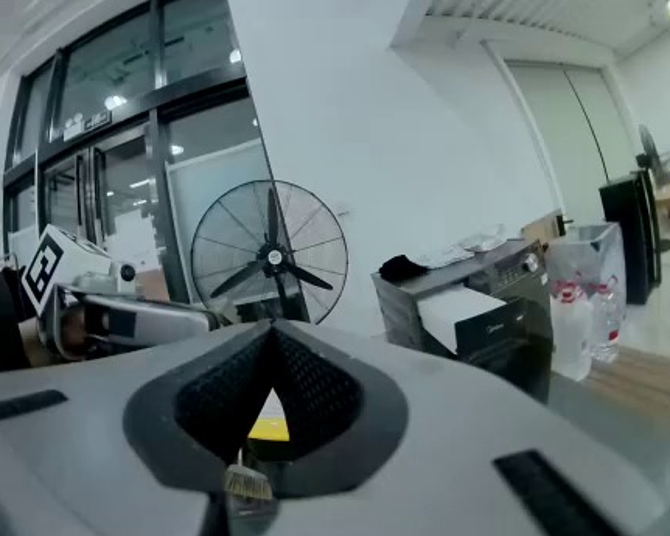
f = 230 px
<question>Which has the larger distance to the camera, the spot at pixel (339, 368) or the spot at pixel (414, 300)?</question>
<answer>the spot at pixel (414, 300)</answer>
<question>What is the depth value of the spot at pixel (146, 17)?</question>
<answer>~1.20 m</answer>
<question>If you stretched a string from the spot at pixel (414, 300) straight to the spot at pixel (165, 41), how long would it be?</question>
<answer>~3.31 m</answer>
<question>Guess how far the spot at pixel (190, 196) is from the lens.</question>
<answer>~1.58 m</answer>
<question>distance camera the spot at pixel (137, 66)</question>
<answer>~1.31 m</answer>
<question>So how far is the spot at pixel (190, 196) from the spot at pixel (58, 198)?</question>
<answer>~1.67 m</answer>
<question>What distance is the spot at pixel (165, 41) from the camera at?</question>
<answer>~1.35 m</answer>
